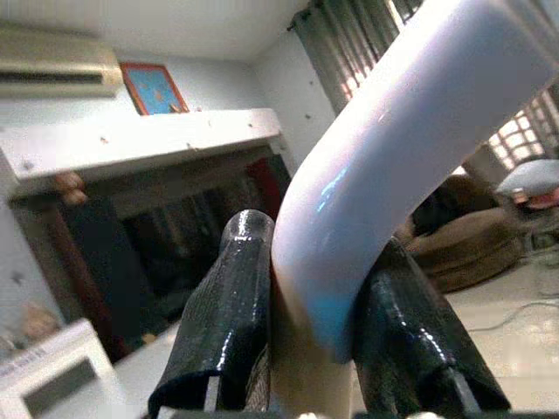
What's the camera depth reading for the spot at (375,124)? Report lengths in centimetres. No need to be exact.
6 cm
Is the separation between the spot at (308,359) and the camera under 10 cm? Answer yes or no.
Yes
Depth of the spot at (385,273) from the viewer? Report lengths in centimetres. No need to be exact.
6 cm
Find the distance between the spot at (330,178) and the camera. Report lengths in centimetres. No need to be exact.
6 cm
What is the depth value of the spot at (327,241)? Report lengths in centimetres. No need to be exact.
6 cm
Is the spot at (295,290) less than 4 cm from the camera? Answer yes or no.
No
Guess how far the spot at (388,254) is from the lens. Report lengths in centimetres. No need to be exact.
7 cm
